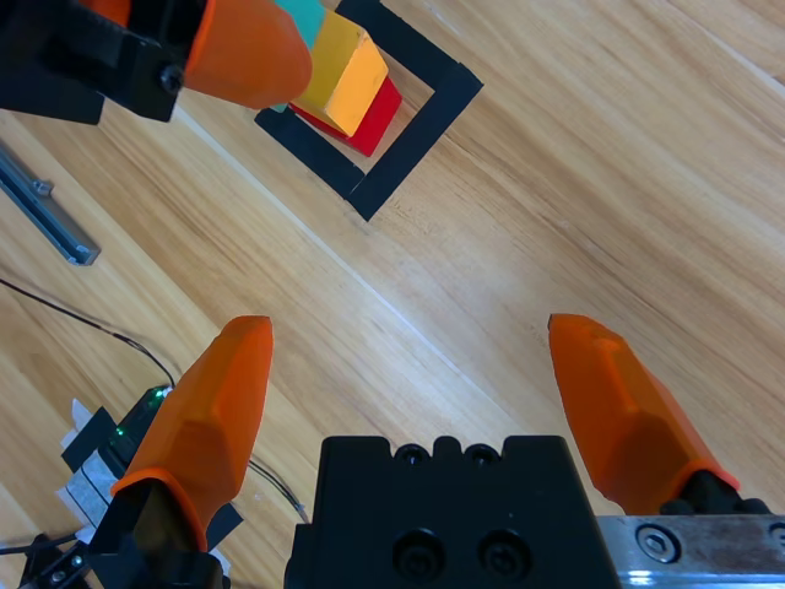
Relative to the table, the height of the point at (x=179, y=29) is 0.182 metres.
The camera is 0.281 metres above the table.
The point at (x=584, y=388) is 0.153 metres above the table.
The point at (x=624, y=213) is 0.000 metres above the table.
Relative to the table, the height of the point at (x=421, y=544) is 0.216 metres.
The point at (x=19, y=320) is 0.000 metres above the table.
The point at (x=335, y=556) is 0.222 metres above the table.
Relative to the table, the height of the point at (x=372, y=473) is 0.210 metres.
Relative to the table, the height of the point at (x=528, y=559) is 0.216 metres.
